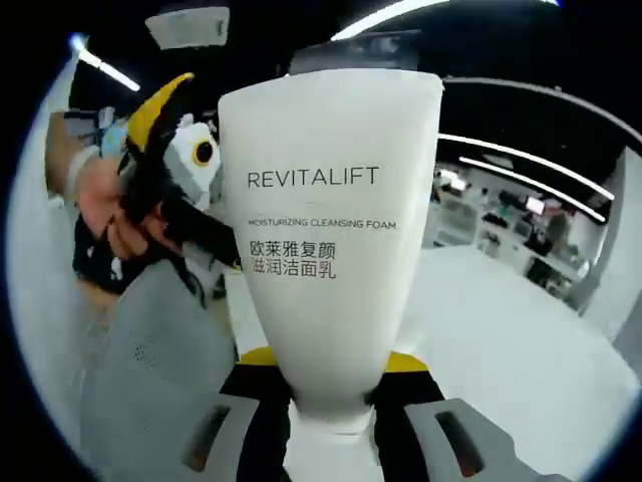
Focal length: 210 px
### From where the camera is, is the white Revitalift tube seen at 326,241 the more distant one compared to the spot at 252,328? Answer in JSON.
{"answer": false}

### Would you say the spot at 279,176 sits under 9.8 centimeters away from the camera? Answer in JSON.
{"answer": true}

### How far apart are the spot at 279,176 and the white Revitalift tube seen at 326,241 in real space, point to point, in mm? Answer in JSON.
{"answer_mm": 19}

